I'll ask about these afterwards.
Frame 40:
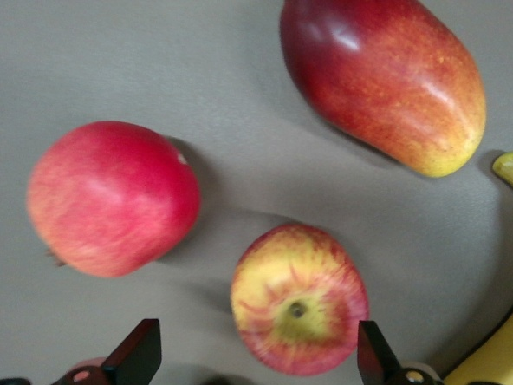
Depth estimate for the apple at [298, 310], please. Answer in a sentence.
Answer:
The apple at [298, 310] has a depth from the camera of 16.1 cm.
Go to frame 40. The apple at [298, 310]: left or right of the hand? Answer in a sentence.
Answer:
The lateral correction needed for the apple at [298, 310] is to the right.
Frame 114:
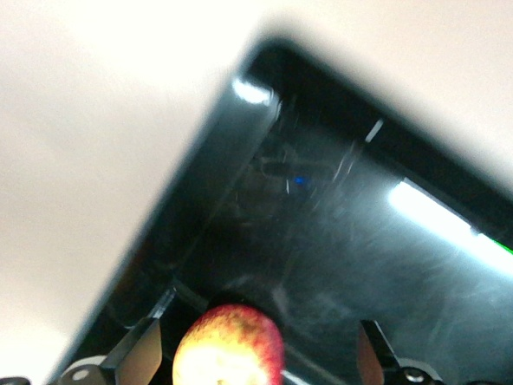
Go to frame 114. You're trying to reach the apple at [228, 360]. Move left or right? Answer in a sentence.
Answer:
With respect to the fingers, the apple at [228, 360] is located on the left.
